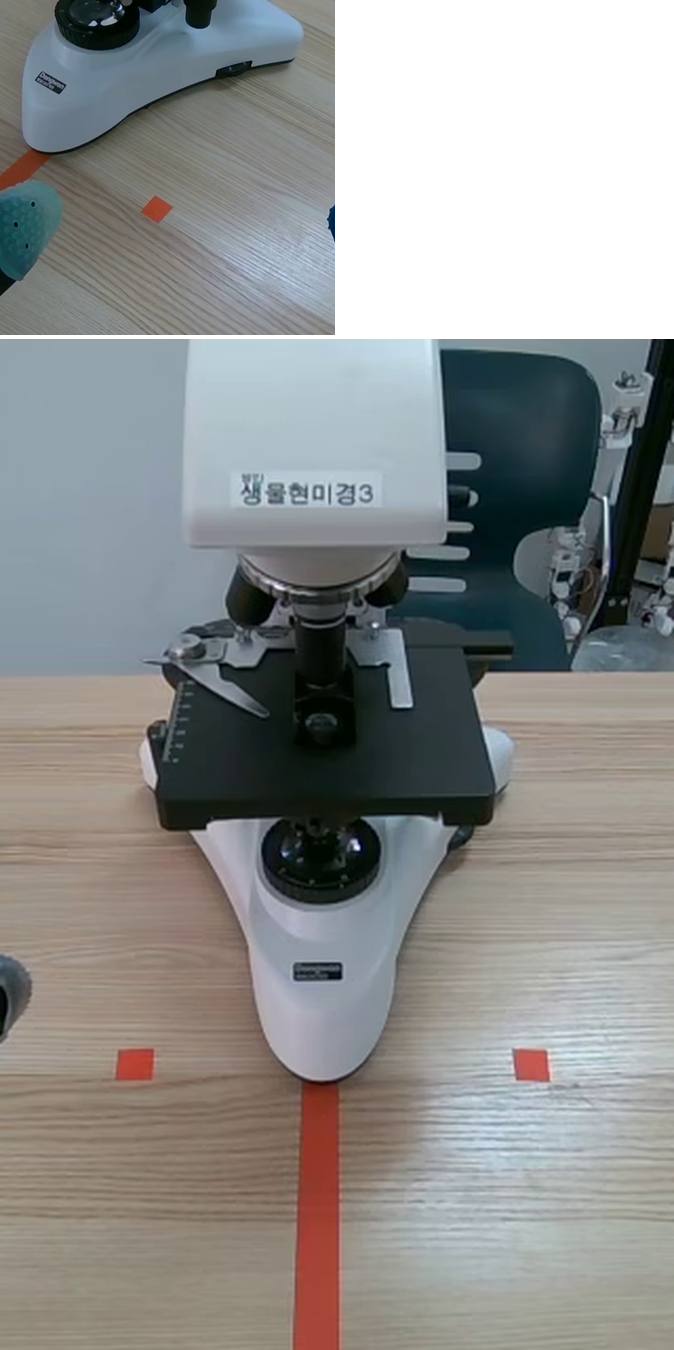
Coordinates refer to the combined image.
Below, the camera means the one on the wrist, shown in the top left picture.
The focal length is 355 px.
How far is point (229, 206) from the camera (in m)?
0.309
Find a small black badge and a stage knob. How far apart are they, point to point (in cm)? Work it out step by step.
Small black badge: pixel (53, 82), depth ~ 27.2 cm
Stage knob: pixel (201, 2), depth ~ 26.8 cm
Offset across the image ~ 13.0 cm
Depth offset = 27.2 - 26.8 = 0.4 cm
Distance = sqrt(offset across the image**2 + depth offset**2) = sqrt(13.0**2 + 0.4**2) = 13.0 cm
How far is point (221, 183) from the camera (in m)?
0.318
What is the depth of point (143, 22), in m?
0.292
